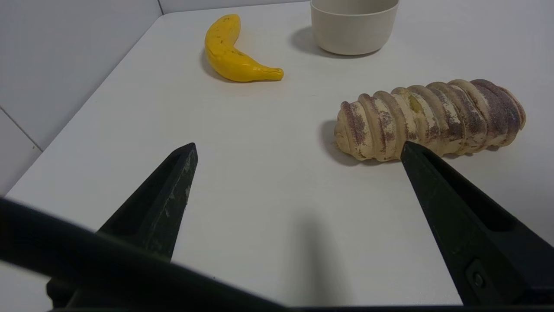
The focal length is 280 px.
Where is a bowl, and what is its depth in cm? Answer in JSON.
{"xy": [354, 25], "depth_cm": 32.9}
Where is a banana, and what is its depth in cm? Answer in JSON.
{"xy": [231, 53], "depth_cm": 33.3}
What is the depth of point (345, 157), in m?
0.24
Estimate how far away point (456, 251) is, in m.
0.08
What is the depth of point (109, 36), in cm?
40.5
